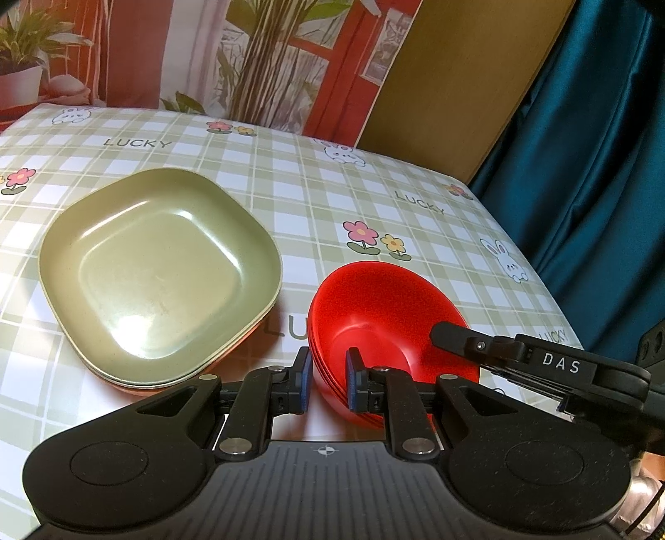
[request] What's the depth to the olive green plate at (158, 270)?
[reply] 18.6 cm
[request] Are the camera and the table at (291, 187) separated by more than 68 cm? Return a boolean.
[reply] false
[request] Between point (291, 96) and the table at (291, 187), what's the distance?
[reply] 25.2 cm
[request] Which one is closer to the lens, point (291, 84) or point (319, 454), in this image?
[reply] point (319, 454)
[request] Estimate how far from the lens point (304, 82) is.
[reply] 45.9 cm
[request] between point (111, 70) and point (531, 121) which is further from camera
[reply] point (531, 121)
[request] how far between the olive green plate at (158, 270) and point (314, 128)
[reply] 45.5 cm
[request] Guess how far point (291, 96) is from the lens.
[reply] 47.9 cm
